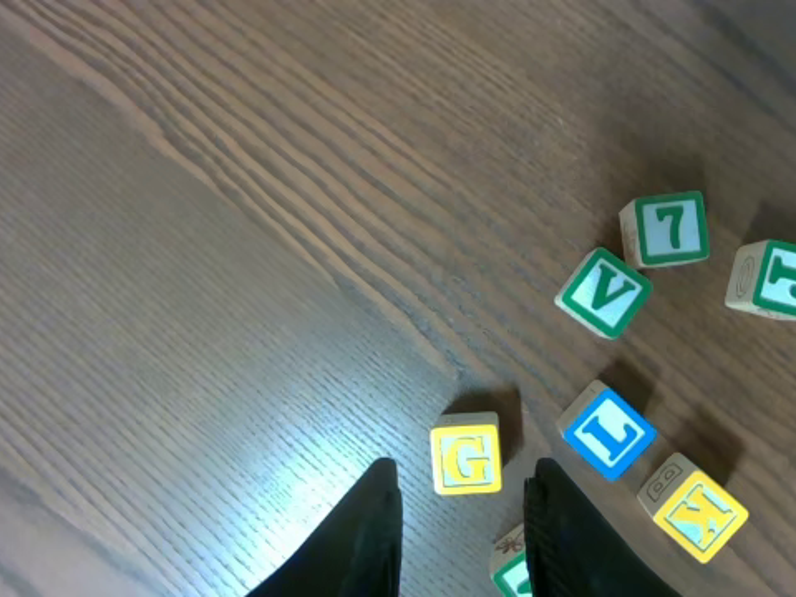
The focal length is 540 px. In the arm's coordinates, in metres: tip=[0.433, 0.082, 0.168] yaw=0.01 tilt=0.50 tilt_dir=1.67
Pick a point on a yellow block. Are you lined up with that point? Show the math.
Yellow block: at (703, 514)
Going straight down, the gripper lands at: (473, 382)
Gap right in the picture ≈ 0.100 m
Gap up in the picture ≈ -0.053 m
Picture right, in the arm's axes = (cos(yaw), sin(yaw)) = (cos(0.01), sin(0.01)) = (1.000, 0.010)
Picture up, in the arm's axes = (-sin(yaw), cos(yaw)) = (-0.010, 1.000)
Move = gap right * picture right + gap up * picture up = 0.100 * (1.000, 0.010) + (-0.053) * (-0.010, 1.000) = (0.101, -0.052) m
Target = tip + move = (0.433, 0.082) + (0.101, -0.052) = (0.534, 0.030) m
Distance to move = sqrt(0.101^2 + (-0.052)^2) = 0.114 m
Lined up (within 0.02 m)? 0.114 >= 0.02, so no
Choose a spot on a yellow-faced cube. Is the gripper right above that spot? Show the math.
Yellow-faced cube: at (463, 436)
Going straight down, the gripper lands at: (473, 382)
Gap right in the picture ≈ -0.004 m
Gap up in the picture ≈ -0.021 m
Picture right, in the arm's axes = (cos(yaw), sin(yaw)) = (cos(0.01), sin(0.01)) = (1.000, 0.010)
Picture up, in the arm's axes = (-sin(yaw), cos(yaw)) = (-0.010, 1.000)
Move = gap right * picture right + gap up * picture up = -0.004 * (1.000, 0.010) + (-0.021) * (-0.010, 1.000) = (-0.004, -0.021) m
Target = tip + move = (0.433, 0.082) + (-0.004, -0.021) = (0.429, 0.061) m
Distance to move = sqrt((-0.004)^2 + (-0.021)^2) = 0.021 m
Lined up (within 0.02 m)? 0.021 >= 0.02, so no
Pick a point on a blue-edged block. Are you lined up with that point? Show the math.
Blue-edged block: at (607, 431)
Going straight down, the gripper lands at: (473, 382)
Gap right in the picture ≈ 0.059 m
Gap up in the picture ≈ -0.018 m
Picture right, in the arm's axes = (cos(yaw), sin(yaw)) = (cos(0.01), sin(0.01)) = (1.000, 0.010)
Picture up, in the arm's axes = (-sin(yaw), cos(yaw)) = (-0.010, 1.000)
Move = gap right * picture right + gap up * picture up = 0.059 * (1.000, 0.010) + (-0.018) * (-0.010, 1.000) = (0.059, -0.017) m
Target = tip + move = (0.433, 0.082) + (0.059, -0.017) = (0.492, 0.065) m
Distance to move = sqrt(0.059^2 + (-0.017)^2) = 0.061 m
Lined up (within 0.02 m)? 0.061 >= 0.02, so no
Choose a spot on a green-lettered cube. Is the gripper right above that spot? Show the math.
Green-lettered cube: at (607, 289)
Going straight down, the gripper lands at: (473, 382)
Gap right in the picture ≈ 0.059 m
Gap up in the picture ≈ 0.044 m
Picture right, in the arm's axes = (cos(yaw), sin(yaw)) = (cos(0.01), sin(0.01)) = (1.000, 0.010)
Picture up, in the arm's axes = (-sin(yaw), cos(yaw)) = (-0.010, 1.000)
Move = gap right * picture right + gap up * picture up = 0.059 * (1.000, 0.010) + 0.044 * (-0.010, 1.000) = (0.059, 0.045) m
Target = tip + move = (0.433, 0.082) + (0.059, 0.045) = (0.492, 0.127) m
Distance to move = sqrt(0.059^2 + 0.045^2) = 0.074 m
Lined up (within 0.02 m)? 0.074 >= 0.02, so no
